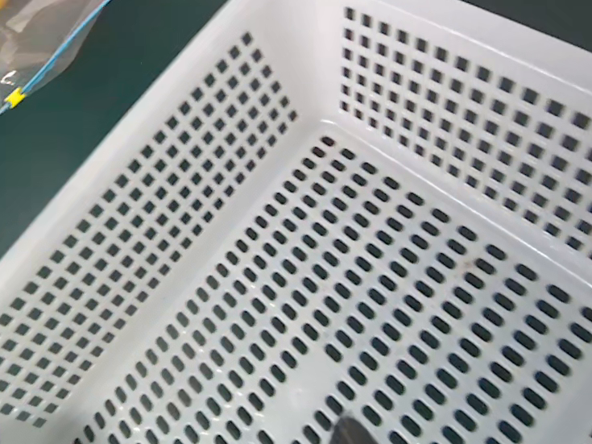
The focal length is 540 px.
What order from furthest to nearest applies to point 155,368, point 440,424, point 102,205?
point 155,368
point 440,424
point 102,205

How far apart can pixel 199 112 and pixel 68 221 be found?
9.5 centimetres

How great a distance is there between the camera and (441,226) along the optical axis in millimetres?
350

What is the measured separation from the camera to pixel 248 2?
298 millimetres

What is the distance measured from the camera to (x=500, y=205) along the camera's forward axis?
33.8 cm

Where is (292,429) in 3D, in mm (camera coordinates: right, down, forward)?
(-6, 104, 322)

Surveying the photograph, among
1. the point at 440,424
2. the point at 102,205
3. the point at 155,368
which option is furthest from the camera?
the point at 155,368

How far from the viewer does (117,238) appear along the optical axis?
0.310 meters

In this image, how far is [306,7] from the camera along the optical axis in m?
0.310

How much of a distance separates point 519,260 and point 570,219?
0.036 m

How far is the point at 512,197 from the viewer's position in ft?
1.073

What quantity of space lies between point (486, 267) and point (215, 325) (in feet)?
0.509

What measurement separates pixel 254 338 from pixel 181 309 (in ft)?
0.166

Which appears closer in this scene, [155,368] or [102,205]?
[102,205]

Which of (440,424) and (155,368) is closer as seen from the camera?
(440,424)

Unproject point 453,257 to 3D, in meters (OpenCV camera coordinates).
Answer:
(0.081, 0.016, 0.343)

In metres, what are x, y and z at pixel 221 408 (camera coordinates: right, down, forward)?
(-0.047, 0.100, 0.330)

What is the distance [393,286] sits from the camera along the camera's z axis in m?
0.348

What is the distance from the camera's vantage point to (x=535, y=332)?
0.326 m

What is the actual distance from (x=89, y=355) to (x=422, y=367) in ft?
0.625

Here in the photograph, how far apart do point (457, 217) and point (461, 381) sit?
3.30 inches

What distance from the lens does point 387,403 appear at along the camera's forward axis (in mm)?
327
